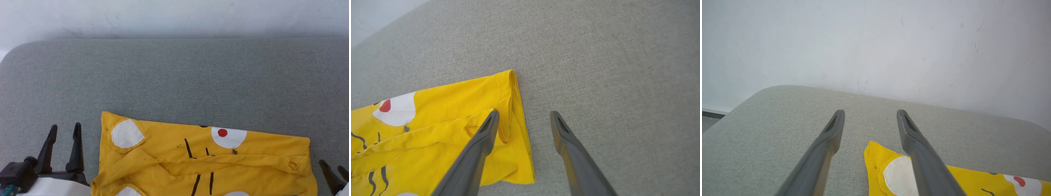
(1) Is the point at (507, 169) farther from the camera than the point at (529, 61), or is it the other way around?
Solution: The point at (529, 61)
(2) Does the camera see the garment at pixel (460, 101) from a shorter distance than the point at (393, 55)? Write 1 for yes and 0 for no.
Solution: 1
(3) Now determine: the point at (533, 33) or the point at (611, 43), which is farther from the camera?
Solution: The point at (533, 33)
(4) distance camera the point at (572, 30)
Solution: 0.169 m
